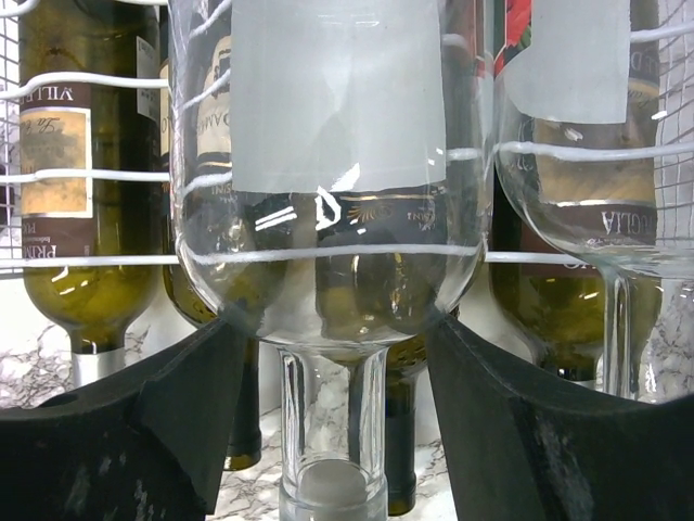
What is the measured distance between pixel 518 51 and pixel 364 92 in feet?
0.123

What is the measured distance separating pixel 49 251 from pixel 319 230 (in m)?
0.202

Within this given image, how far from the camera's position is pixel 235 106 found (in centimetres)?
10.2

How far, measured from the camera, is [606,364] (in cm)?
11.5

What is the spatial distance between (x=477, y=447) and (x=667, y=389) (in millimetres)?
232

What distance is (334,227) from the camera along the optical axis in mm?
102

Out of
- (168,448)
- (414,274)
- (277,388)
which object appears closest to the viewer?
(168,448)

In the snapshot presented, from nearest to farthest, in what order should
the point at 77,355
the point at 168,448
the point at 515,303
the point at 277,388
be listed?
1. the point at 168,448
2. the point at 515,303
3. the point at 77,355
4. the point at 277,388

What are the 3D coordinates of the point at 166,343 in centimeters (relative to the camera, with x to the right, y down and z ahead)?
(-13.5, 5.8, 31.0)

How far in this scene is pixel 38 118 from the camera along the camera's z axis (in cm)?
22.7

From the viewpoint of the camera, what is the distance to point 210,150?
0.349 ft

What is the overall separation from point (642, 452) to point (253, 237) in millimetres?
87

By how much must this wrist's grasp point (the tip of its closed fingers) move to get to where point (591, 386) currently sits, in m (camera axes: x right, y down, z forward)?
(0.124, 0.041, 0.056)

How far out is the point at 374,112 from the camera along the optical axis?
9.9 centimetres

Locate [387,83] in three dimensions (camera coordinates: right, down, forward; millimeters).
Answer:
(9, -42, 98)

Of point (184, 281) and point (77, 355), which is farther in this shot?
point (77, 355)

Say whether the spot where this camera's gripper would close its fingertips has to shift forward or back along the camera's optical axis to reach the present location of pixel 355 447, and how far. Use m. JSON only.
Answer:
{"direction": "back", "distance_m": 0.026}

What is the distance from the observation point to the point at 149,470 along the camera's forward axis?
79 mm

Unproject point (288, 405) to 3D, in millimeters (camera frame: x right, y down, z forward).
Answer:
(-18, 42, 127)

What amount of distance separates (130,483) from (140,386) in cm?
1.7

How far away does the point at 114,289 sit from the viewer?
0.246m

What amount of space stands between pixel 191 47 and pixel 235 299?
0.065m

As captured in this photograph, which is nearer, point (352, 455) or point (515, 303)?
point (352, 455)

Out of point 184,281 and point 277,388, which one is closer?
point 184,281

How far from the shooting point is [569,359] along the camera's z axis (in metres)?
0.205

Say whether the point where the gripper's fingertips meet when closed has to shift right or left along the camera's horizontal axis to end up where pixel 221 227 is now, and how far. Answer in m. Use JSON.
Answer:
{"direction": "left", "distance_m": 0.027}

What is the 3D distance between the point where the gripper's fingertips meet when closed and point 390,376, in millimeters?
86
